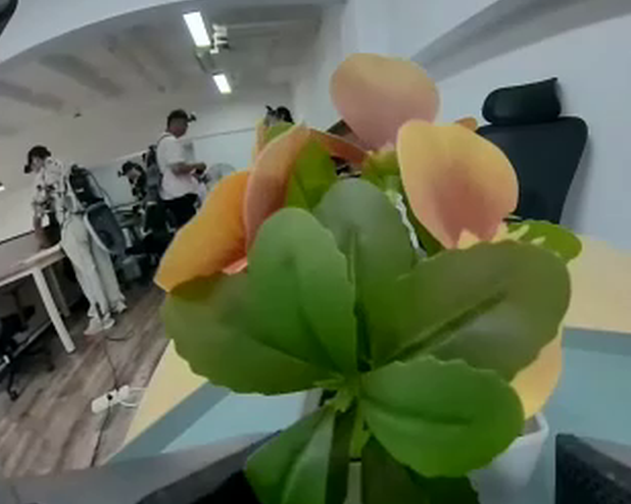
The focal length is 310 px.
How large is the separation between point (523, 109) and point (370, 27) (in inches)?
57.43

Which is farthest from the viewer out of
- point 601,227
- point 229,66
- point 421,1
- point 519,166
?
point 229,66

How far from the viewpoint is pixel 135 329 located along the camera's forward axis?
8.135ft

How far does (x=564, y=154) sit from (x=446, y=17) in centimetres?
92.6

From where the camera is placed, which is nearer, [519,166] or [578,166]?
[578,166]

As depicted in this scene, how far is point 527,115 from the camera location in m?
0.94

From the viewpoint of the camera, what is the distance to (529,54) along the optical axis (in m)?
0.94

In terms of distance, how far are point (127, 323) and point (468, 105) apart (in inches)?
120.98

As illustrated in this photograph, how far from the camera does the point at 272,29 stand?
406.7 cm

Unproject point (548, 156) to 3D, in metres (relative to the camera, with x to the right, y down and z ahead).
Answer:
(0.790, -0.371, 0.868)

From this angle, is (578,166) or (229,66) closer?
(578,166)

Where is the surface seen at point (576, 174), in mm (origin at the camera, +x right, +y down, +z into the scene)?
(911, -317, 843)

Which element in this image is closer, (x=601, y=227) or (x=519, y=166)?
(x=601, y=227)

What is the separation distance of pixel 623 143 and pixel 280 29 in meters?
4.69

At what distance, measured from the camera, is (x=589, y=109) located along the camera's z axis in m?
0.74

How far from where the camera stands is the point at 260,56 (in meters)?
5.13

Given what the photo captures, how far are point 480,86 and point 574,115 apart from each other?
596 mm

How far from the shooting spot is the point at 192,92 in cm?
621.0

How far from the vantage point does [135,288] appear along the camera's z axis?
376.5cm

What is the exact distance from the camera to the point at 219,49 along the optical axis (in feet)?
14.24

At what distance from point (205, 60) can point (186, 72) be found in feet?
6.07

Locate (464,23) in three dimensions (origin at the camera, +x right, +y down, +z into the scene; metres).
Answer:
(0.577, -1.043, 1.111)

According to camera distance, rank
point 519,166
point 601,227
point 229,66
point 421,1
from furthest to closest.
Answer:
1. point 229,66
2. point 421,1
3. point 519,166
4. point 601,227
